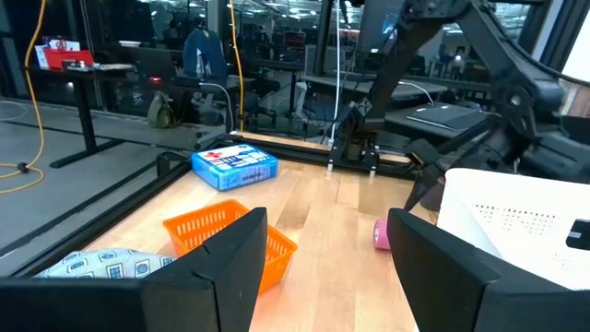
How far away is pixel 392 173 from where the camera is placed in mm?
806

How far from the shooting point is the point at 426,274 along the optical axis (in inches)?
3.12

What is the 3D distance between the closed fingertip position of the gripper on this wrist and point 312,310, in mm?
319

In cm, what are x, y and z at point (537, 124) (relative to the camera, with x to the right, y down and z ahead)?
(33.4, -6.2, 41.0)

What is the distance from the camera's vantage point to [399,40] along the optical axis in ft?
1.92

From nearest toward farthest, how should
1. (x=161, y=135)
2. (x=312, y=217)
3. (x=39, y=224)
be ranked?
(x=312, y=217) < (x=39, y=224) < (x=161, y=135)

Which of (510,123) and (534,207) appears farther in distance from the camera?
(510,123)

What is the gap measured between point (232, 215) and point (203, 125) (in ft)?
11.08

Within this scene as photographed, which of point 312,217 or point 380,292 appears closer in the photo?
point 380,292

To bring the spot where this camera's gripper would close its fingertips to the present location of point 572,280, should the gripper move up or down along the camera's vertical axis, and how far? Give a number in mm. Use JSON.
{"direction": "down", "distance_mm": 76}

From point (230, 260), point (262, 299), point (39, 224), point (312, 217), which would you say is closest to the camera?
point (230, 260)

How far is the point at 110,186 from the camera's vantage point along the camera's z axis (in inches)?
87.30

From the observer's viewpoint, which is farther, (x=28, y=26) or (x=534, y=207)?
(x=28, y=26)

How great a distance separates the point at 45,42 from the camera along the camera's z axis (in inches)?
86.85

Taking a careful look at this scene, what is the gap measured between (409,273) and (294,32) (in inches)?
138.74

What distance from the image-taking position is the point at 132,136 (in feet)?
10.66

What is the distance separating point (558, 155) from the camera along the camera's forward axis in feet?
1.32

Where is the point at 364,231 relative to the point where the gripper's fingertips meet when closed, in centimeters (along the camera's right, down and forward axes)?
(11.7, 9.7, 45.4)

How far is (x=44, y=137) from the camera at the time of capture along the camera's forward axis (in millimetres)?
3019

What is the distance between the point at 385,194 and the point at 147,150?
2.80m

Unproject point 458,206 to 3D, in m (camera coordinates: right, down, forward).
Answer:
(0.122, 0.028, 0.224)

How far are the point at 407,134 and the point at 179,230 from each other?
929mm

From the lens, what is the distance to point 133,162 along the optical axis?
8.724 feet

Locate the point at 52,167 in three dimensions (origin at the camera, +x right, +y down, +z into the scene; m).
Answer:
(-2.016, -0.019, 2.423)

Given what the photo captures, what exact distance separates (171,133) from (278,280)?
3.45 metres

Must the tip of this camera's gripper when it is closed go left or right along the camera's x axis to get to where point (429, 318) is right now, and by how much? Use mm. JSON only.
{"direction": "right", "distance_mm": 25}

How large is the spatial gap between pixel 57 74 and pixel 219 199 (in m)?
2.33
